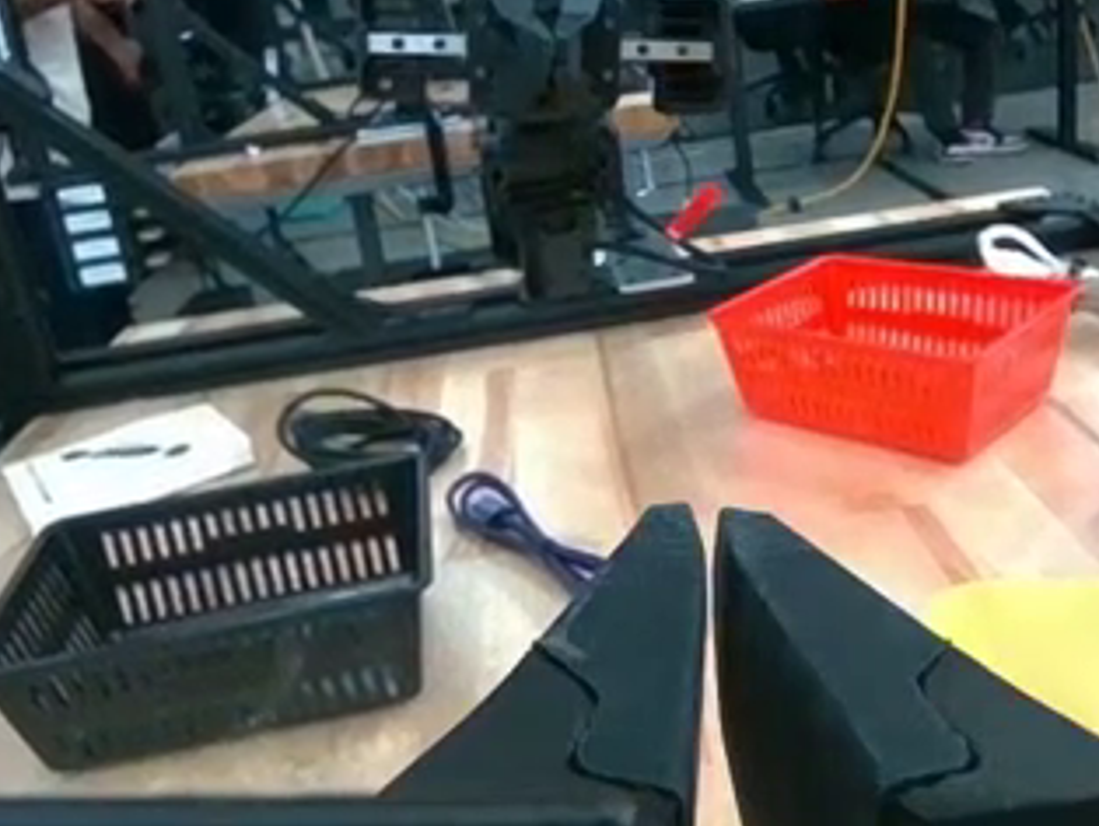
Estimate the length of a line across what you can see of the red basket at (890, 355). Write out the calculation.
Physical size: about 16.2 cm
Edges: (720, 334), (1053, 377)
Size in the image = sqrt((1053 - 720)^2 + (377 - 334)^2) = 336 px
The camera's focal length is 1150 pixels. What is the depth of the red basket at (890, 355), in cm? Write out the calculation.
Depth = focal length * physical size / size in the image = 1150 * 16.2 / 336 = 55.4 cm
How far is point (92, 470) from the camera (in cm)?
62.4
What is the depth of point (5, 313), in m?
0.72
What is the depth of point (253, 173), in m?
1.70
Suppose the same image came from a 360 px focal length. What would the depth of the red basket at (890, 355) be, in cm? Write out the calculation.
Depth = focal length * physical size / size in the image = 360 * 16.2 / 336 = 17.4 cm
